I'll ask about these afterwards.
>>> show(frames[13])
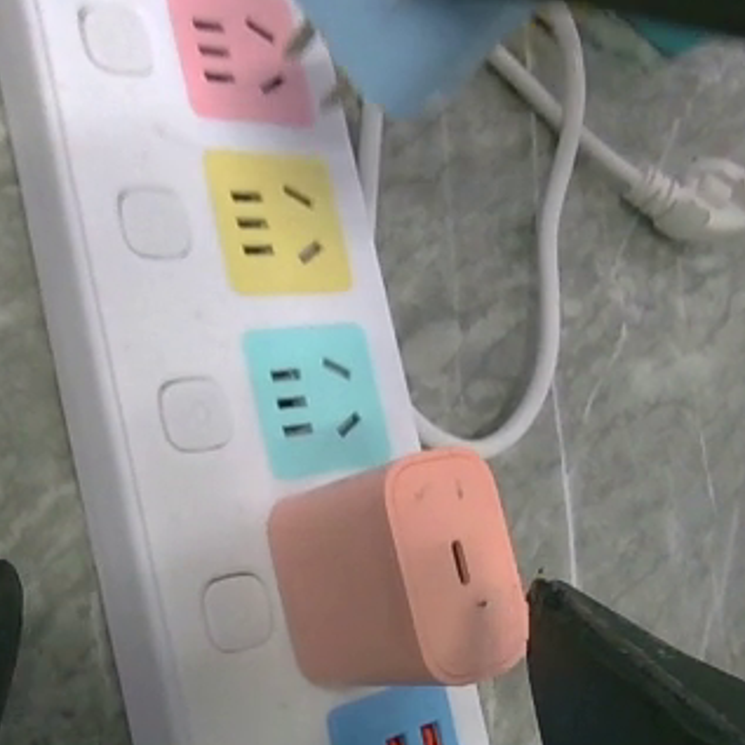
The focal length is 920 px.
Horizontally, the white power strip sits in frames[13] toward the left.
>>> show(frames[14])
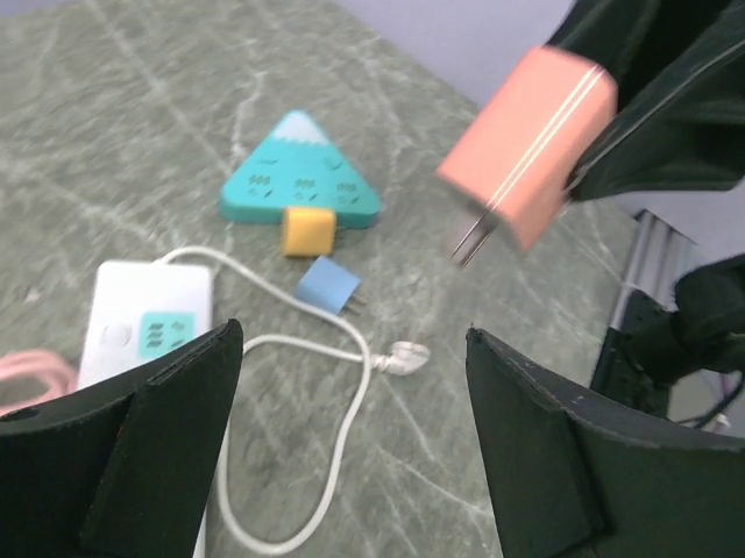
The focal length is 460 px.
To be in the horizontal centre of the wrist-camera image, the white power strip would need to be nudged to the right.
